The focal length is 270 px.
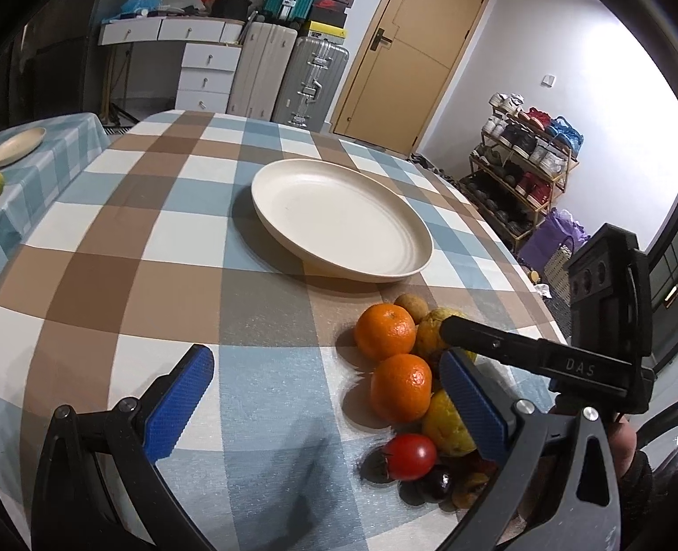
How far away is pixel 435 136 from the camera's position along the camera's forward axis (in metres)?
2.767

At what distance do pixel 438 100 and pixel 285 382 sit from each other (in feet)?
11.080

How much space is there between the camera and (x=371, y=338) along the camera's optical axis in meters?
0.191

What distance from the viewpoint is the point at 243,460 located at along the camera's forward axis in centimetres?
12.4

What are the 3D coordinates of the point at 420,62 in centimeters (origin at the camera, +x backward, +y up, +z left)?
(-216.1, 226.8, -91.0)

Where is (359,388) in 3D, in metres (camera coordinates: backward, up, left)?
(-0.189, -0.084, -0.015)

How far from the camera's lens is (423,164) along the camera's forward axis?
8.711ft

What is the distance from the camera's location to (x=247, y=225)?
0.267 m

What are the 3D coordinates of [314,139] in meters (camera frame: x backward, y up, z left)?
(-0.537, 0.295, 0.052)

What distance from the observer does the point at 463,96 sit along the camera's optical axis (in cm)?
230.5

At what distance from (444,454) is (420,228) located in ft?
0.900

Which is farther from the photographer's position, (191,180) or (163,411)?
(191,180)

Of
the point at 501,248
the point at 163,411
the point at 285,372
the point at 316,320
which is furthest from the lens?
the point at 501,248

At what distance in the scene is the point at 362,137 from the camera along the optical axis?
279.8cm

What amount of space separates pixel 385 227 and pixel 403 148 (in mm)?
3096

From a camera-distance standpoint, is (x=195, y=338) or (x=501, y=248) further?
(x=501, y=248)

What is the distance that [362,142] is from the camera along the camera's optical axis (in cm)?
274.8

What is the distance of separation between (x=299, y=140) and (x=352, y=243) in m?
0.328

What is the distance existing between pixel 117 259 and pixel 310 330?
0.178 metres

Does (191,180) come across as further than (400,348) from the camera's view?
Yes

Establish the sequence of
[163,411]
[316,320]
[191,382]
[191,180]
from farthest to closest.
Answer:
[191,180] > [316,320] > [191,382] > [163,411]

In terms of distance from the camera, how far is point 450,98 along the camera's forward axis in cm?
249.1

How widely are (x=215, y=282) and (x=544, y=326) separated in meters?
0.496
